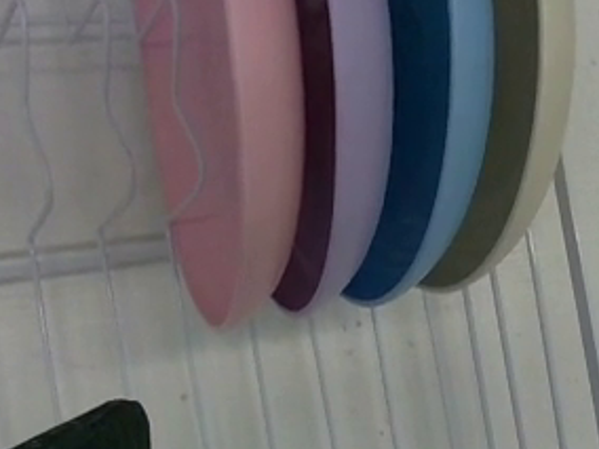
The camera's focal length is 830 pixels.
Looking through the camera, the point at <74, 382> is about 39.3 centimetres away.
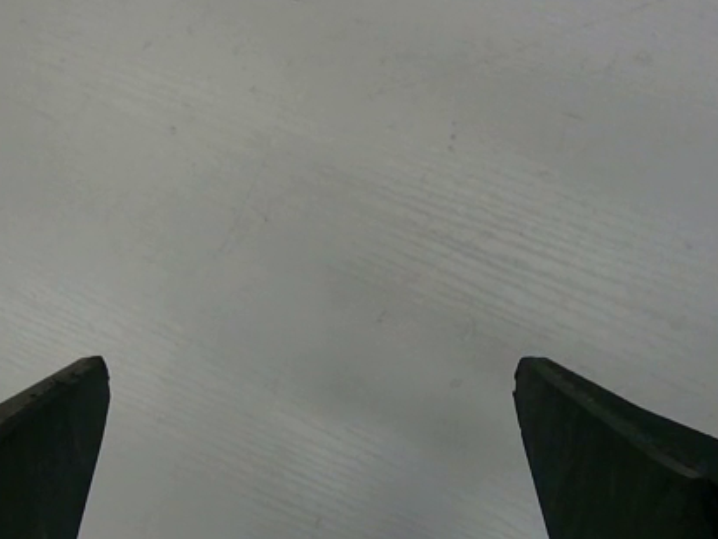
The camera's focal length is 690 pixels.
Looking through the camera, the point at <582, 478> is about 11.5 centimetres away.
